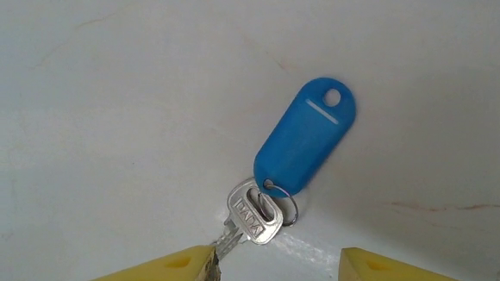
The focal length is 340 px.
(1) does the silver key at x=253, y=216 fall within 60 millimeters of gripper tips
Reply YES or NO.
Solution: YES
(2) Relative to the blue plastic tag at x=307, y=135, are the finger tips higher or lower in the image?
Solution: In the image, the finger tips appear lower than the blue plastic tag at x=307, y=135.
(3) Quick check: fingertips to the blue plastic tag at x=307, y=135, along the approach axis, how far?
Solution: 40 millimeters more.
